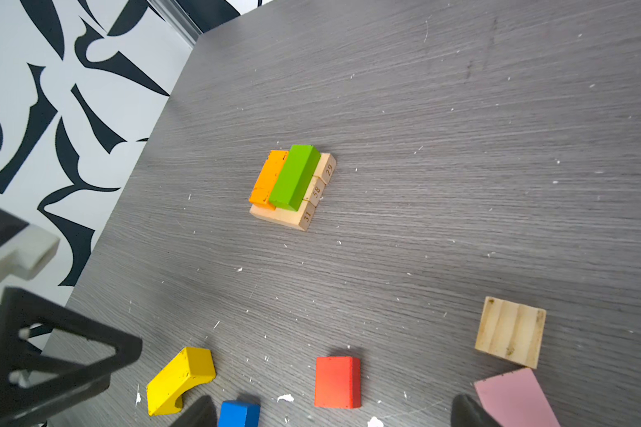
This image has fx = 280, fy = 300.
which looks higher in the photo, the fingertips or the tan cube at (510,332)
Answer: The tan cube at (510,332).
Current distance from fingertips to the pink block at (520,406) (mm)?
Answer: Approximately 106 mm.
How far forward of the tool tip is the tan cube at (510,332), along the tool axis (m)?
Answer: Approximately 0.052 m.
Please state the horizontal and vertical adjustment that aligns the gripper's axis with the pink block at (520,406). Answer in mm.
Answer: 94 mm to the right / 41 mm down.
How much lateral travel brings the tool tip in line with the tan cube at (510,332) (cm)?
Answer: 9.6 cm to the right.
